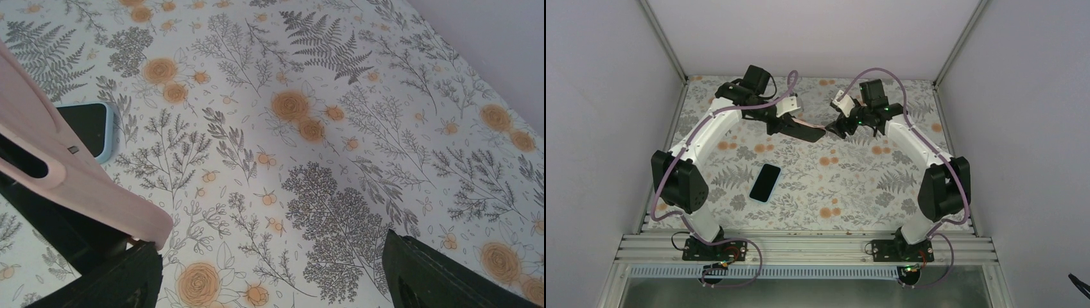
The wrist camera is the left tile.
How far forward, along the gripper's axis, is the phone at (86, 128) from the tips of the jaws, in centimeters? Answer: 20.9
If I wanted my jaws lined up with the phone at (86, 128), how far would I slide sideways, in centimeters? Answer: left by 21.5
